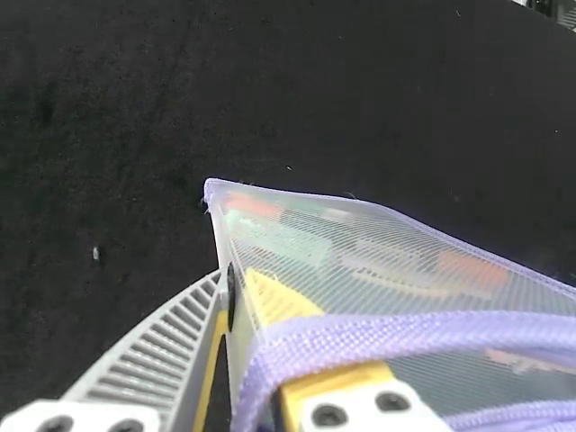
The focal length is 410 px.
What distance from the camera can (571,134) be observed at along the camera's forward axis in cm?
34.6

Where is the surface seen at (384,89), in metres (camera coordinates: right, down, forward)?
(0.083, -0.095, 0.319)

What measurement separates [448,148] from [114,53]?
25.5 centimetres

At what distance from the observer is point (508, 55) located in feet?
1.137

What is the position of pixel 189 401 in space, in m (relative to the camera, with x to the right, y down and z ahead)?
(-0.019, 0.040, 0.087)

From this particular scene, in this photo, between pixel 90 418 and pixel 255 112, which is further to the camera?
pixel 255 112

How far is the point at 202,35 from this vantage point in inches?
11.71

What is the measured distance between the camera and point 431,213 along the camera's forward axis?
0.308m

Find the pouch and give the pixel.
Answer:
(359, 260)

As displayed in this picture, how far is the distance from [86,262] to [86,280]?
1.1 centimetres

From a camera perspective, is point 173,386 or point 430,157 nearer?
point 173,386

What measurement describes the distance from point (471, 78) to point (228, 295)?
30.6 cm

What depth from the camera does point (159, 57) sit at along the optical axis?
0.288m

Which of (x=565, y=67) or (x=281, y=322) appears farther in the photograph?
(x=565, y=67)

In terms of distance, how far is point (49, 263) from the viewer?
0.251 metres

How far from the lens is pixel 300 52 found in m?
0.310

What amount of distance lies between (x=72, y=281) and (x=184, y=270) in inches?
2.62

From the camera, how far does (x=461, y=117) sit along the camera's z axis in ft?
1.077
